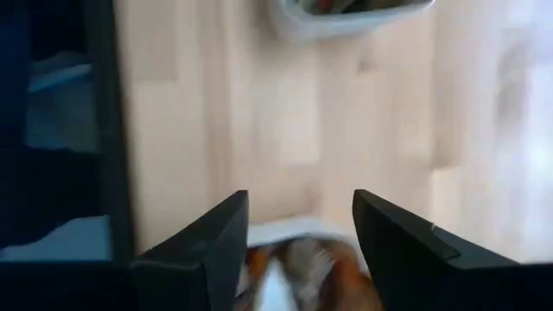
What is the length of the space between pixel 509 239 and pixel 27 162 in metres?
0.557

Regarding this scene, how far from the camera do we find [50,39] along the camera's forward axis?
0.813 feet

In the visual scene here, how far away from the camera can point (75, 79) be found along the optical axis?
254 millimetres

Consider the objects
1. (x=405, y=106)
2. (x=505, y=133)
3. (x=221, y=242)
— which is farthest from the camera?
(x=505, y=133)

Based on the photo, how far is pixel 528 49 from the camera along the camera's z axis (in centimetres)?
33.8

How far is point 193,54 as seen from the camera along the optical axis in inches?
10.63

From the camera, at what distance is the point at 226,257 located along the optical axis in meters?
0.074

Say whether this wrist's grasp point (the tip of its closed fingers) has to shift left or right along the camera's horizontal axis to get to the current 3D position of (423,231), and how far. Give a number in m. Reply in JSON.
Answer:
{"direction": "right", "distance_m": 0.027}

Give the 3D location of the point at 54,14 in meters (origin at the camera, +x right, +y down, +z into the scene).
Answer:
(-0.195, -0.124, 0.246)

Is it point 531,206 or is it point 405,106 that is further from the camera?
point 531,206

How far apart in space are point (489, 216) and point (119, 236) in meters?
0.432

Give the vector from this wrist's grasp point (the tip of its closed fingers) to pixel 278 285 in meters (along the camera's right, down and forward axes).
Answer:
(-0.007, 0.093, 0.129)

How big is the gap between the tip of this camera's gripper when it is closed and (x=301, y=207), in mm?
202

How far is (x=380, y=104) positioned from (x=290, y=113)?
0.103 m

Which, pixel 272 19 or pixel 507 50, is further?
pixel 507 50

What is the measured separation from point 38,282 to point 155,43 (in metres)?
0.270

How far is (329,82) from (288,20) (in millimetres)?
76

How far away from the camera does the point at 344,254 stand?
212 millimetres

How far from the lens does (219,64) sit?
275mm

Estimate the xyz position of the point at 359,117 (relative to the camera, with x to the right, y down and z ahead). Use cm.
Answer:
(9.2, -4.1, 30.7)

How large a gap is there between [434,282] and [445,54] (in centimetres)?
33.3

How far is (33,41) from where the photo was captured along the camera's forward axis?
0.246 m

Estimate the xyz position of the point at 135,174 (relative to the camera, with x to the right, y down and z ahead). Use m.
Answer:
(-0.137, 0.020, 0.273)

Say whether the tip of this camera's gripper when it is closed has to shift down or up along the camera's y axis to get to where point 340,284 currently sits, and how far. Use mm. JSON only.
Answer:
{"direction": "down", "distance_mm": 71}

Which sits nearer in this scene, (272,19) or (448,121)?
(272,19)

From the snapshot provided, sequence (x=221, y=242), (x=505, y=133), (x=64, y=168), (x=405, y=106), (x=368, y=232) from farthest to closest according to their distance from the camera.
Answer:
(x=505, y=133), (x=405, y=106), (x=64, y=168), (x=368, y=232), (x=221, y=242)

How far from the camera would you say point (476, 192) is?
0.346m
